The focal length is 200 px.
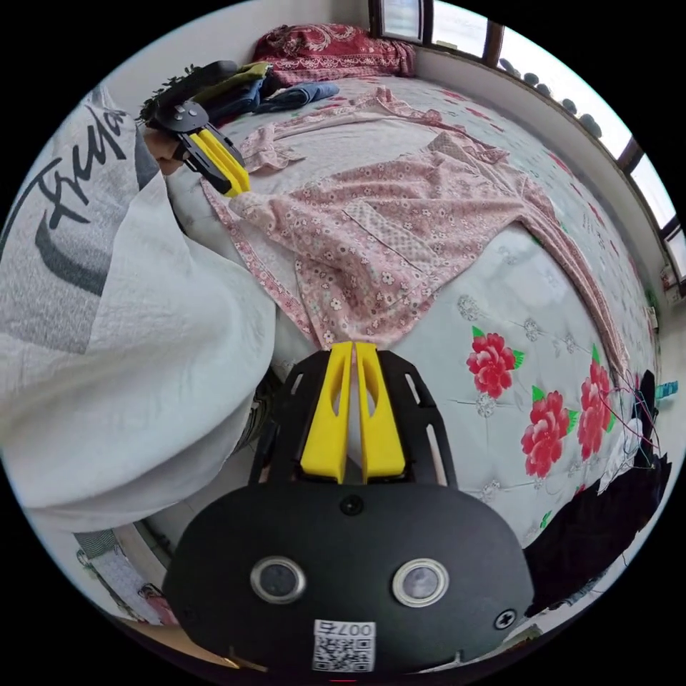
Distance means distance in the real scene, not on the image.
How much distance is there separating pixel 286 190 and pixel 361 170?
11.2 cm

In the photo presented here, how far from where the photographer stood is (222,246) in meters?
0.21

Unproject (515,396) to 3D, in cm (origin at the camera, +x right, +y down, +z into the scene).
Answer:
(18.6, 5.0, 16.7)

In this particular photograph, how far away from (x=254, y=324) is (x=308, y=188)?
202 mm

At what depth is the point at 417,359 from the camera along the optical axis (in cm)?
18.5

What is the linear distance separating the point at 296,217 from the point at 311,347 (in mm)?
145

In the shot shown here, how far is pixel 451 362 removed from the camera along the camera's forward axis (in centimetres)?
18.2

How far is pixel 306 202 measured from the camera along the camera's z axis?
0.22 m

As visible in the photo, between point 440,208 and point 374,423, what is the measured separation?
0.905ft

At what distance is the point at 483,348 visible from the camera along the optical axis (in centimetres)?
18.2

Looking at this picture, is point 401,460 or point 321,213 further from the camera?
point 321,213

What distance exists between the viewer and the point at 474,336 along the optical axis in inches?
7.29

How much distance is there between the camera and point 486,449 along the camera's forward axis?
0.16 m

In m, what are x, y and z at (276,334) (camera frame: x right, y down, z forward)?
(-0.069, -0.016, 0.196)

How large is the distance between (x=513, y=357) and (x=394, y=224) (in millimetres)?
206

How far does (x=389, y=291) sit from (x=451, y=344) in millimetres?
83

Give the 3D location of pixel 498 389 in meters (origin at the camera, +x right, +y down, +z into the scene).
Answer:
(0.162, 0.041, 0.172)

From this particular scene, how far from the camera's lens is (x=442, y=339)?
187 millimetres

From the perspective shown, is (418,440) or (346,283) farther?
(346,283)

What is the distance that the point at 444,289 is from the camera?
195mm
